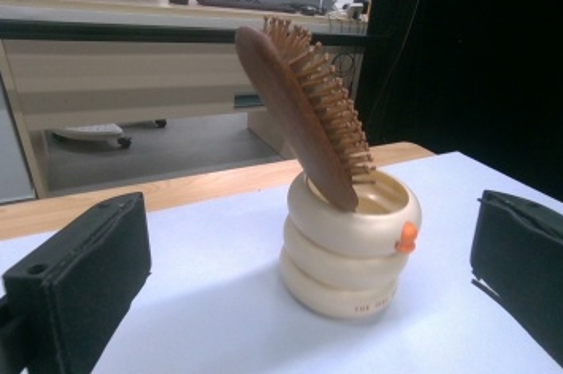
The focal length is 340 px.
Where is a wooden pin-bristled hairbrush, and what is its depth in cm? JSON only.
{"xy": [291, 70], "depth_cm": 16.6}
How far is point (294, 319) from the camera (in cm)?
27.0
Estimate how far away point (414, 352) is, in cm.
25.4
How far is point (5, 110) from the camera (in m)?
1.095
